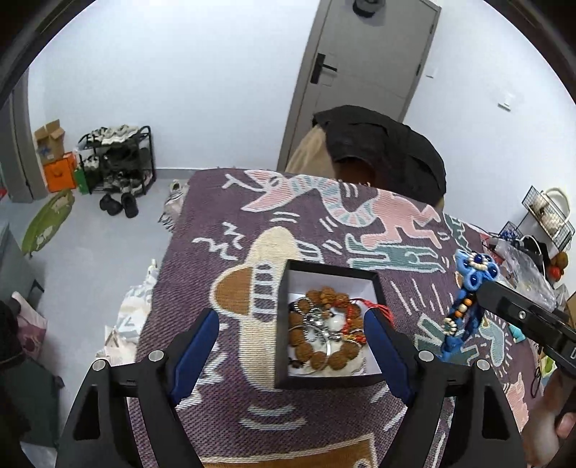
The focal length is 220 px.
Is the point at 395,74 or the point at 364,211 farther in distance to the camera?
the point at 395,74

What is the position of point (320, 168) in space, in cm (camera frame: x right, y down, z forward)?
(8.3, -22.1, 56.8)

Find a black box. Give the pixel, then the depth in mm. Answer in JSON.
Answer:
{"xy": [284, 324], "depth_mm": 178}

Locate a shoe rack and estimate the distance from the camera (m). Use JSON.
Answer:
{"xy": [119, 158], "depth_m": 1.154}

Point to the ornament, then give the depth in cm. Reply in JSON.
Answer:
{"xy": [468, 284], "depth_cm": 11.4}

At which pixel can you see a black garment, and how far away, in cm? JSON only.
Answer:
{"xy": [382, 148], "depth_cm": 56.0}

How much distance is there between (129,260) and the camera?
1029 millimetres

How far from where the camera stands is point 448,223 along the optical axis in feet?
1.522

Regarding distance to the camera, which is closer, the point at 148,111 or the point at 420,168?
the point at 420,168

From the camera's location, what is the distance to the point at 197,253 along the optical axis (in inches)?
10.29

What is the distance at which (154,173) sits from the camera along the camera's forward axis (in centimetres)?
148.3

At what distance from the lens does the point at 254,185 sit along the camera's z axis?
37.5 cm

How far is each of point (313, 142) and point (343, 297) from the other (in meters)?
0.490

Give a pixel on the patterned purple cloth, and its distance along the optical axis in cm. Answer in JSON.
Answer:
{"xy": [223, 216], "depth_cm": 32.2}

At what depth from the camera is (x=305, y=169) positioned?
0.587 metres

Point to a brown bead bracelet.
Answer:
[317, 356]

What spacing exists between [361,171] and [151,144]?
61.96 inches

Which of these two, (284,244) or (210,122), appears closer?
(284,244)

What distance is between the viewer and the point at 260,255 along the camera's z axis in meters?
0.288

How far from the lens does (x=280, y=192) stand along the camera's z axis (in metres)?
0.384

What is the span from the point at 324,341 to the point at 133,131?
170.4 cm

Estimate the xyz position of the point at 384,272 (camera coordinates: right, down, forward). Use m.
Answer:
(0.146, 0.034, 0.318)

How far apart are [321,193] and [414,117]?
150.7 centimetres
